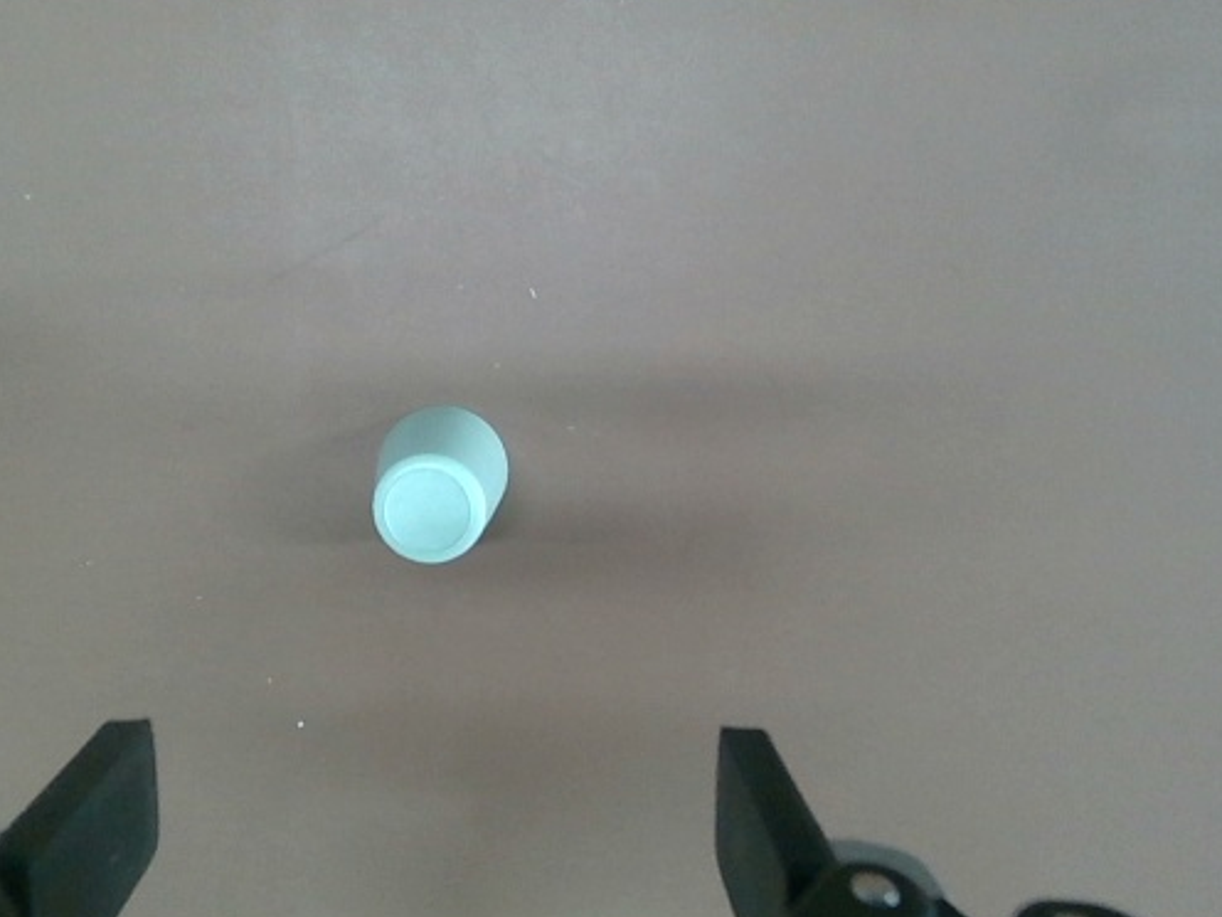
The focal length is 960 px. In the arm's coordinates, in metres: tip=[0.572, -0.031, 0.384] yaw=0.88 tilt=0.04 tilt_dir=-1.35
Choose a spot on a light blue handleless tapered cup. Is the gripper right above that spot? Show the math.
Light blue handleless tapered cup: pixel (444, 459)
Going straight down, the gripper lands at: (500, 405)
Gap right in the image ≈ -0.026 m
Gap up in the image ≈ -0.014 m
Image right, in the arm's axes = (cos(yaw), sin(yaw)) = (cos(0.88), sin(0.88)) = (0.637, 0.771)
Image up, in the arm's axes = (-sin(yaw), cos(yaw)) = (-0.771, 0.637)
Move = gap right · image right + gap up · image up = -0.026 · (0.637, 0.771) + (-0.014) · (-0.771, 0.637) = (-0.006, -0.029) m
New position = tip + move = (0.572, -0.031) + (-0.006, -0.029) = (0.566, -0.060) m
Distance to move = √((-0.006)² + (-0.029)²) = 0.030 m
Lined up (within 0.02 m)? 0.030 ≥ 0.02, so no
